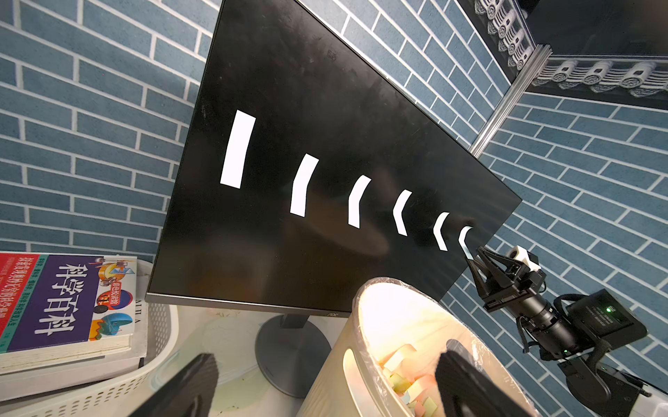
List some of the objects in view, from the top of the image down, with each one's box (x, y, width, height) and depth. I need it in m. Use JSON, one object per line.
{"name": "black computer monitor", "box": [147, 0, 373, 317], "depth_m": 0.304}
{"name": "cream plastic bin", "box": [297, 278, 242, 139], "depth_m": 0.411}
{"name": "white plastic basket", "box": [2, 303, 176, 114], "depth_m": 0.415}

